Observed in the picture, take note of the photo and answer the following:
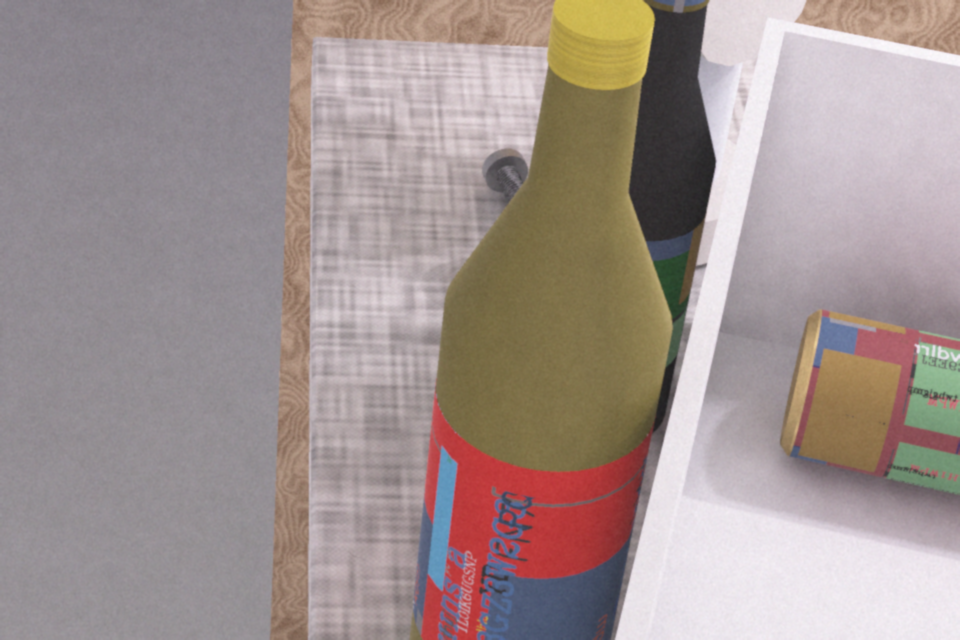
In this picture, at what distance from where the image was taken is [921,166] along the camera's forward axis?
870 mm

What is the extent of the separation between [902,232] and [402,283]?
0.779 feet

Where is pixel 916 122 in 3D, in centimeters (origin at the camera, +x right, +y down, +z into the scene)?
(18.7, -8.5, 85.7)

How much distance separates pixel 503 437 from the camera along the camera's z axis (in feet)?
2.130

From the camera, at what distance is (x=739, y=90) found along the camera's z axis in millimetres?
1122

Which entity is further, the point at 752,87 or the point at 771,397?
the point at 771,397

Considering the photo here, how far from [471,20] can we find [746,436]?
0.540 meters

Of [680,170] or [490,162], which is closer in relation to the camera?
[680,170]

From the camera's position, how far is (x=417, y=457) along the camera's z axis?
0.870 m

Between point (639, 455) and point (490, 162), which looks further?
point (490, 162)

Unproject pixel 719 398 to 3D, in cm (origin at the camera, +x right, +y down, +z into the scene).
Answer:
(11.0, 3.6, 91.4)

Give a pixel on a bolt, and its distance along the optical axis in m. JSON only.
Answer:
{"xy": [505, 171], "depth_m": 1.014}

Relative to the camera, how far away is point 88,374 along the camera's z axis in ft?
6.606

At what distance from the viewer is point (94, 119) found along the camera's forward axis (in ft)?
7.727

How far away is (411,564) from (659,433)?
14.1 centimetres

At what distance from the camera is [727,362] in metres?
0.934

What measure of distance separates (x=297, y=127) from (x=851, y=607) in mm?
693

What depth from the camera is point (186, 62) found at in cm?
246.6
